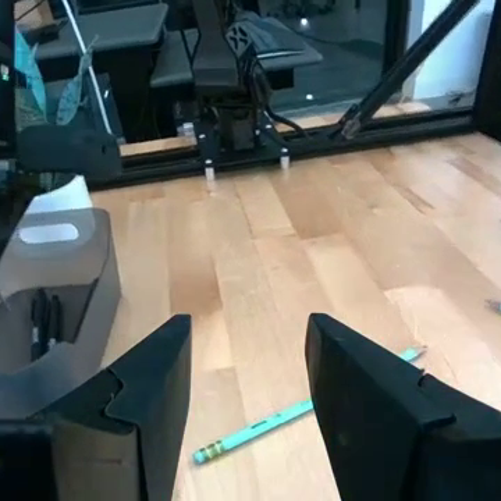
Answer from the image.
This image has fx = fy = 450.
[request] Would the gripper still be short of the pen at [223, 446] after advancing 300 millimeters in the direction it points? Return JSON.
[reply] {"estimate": false}
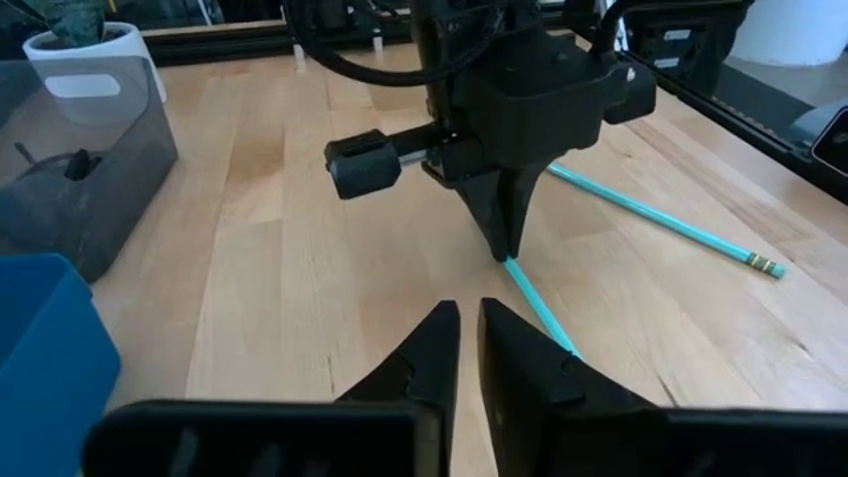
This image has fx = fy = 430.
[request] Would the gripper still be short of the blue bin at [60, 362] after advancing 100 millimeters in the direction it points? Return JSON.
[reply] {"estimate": false}
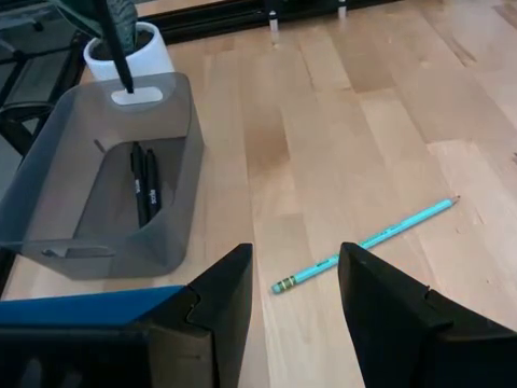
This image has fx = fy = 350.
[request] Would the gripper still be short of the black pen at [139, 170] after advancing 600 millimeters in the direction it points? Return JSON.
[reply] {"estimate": false}
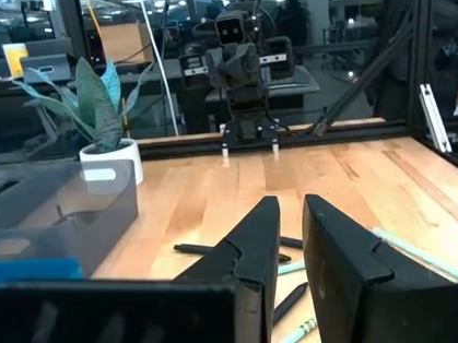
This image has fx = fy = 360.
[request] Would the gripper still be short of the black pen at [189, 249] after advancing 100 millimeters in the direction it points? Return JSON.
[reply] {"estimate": true}
